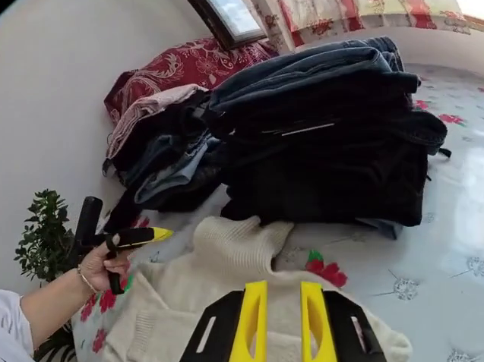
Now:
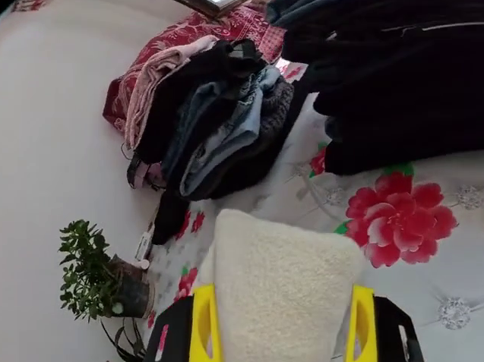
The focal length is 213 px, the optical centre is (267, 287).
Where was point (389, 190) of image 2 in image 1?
hidden
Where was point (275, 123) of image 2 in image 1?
[209, 172]
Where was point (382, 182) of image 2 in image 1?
hidden
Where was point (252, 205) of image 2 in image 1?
[179, 226]
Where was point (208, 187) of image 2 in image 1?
[155, 203]
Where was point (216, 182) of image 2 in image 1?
[160, 201]
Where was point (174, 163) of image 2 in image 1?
[135, 178]
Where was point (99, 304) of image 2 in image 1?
[44, 267]
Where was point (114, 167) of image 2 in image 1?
[96, 150]
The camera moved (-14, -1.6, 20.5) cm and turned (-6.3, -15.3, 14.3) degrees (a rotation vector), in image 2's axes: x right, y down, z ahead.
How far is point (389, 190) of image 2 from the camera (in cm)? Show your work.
Match in image 1: hidden, so can't triangulate
Estimated depth ≈ 29.4 cm
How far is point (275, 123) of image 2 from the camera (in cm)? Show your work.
Match in image 1: (209, 172)
Lens distortion: too large to triangulate
Estimated depth ≈ 42.2 cm
